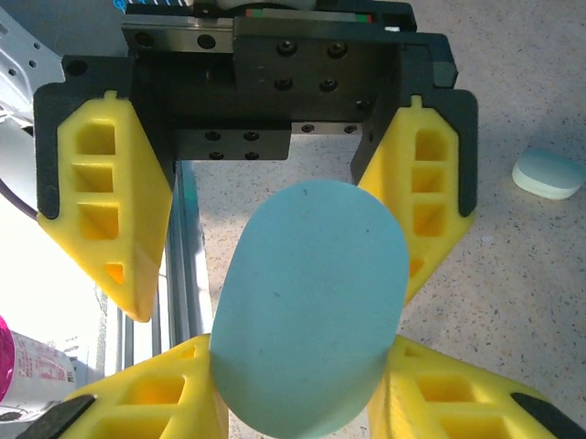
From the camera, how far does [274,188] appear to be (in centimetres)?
42.9

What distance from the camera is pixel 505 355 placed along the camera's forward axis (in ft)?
0.962

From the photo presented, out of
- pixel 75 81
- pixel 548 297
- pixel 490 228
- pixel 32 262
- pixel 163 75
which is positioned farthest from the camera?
pixel 32 262

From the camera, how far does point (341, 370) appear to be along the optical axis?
0.079 meters

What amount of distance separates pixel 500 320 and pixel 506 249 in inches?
2.79

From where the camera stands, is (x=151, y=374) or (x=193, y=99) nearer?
(x=151, y=374)

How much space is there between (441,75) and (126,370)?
0.387 feet

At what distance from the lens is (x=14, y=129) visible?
1.982 feet

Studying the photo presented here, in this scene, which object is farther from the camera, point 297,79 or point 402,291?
point 297,79

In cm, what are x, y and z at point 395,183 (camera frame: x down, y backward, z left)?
(-1.3, -11.4, -3.2)

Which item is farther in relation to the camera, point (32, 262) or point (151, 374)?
point (32, 262)

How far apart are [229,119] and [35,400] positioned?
0.307 metres

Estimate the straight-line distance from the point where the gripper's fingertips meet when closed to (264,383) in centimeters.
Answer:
1.7

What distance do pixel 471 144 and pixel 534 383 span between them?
0.862ft

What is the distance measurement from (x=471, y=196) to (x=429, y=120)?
2.7 centimetres

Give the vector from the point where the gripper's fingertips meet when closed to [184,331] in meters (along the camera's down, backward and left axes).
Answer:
(0.075, -0.267, 0.112)

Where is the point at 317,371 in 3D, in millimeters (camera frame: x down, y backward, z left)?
(33, -79, -5)

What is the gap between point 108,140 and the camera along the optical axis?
105 mm

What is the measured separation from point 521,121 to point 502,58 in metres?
0.113

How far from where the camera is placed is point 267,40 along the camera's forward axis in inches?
4.31

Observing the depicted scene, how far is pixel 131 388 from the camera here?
6.6 centimetres

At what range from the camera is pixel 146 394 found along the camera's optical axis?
70 millimetres

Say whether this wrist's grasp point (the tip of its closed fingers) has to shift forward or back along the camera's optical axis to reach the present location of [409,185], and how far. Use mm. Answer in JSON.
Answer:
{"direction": "forward", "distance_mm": 18}

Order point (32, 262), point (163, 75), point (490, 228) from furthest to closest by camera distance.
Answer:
point (32, 262) > point (490, 228) > point (163, 75)

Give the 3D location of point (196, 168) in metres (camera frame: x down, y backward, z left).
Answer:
(-0.072, -0.470, 0.129)

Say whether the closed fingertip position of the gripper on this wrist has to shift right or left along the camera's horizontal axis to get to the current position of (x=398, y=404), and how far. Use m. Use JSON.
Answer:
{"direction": "right", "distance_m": 0.017}

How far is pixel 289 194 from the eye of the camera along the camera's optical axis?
3.20 inches
